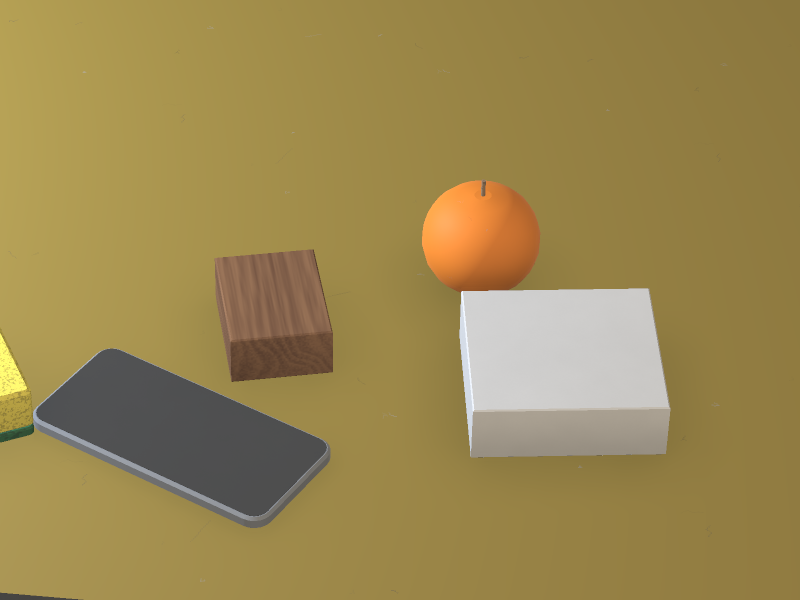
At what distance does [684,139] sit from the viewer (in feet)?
5.851

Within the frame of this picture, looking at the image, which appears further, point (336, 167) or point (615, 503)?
point (336, 167)

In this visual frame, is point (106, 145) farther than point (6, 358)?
Yes

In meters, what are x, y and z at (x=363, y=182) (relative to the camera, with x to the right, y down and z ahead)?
(-0.022, -0.071, 1.743)

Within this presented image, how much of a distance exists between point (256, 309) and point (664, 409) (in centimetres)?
23.5

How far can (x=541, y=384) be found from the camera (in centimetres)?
155.0

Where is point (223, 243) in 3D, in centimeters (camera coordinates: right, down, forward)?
(-10.4, -3.3, 169.5)

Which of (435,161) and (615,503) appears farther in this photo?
(435,161)

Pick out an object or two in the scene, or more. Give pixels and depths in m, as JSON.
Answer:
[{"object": "block", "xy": [273, 315], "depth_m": 1.597}, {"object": "phone", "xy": [183, 437], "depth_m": 1.551}]

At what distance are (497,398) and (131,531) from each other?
8.13 inches

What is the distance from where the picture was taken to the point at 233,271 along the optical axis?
5.336 ft

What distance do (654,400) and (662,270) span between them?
6.25 inches

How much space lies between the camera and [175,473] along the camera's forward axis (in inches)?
60.18

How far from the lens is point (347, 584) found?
1.478 meters

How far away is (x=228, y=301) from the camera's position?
1.606 metres

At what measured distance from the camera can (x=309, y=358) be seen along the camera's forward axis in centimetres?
159.7

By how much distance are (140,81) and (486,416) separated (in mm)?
407

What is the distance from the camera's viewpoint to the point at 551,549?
1.501 m
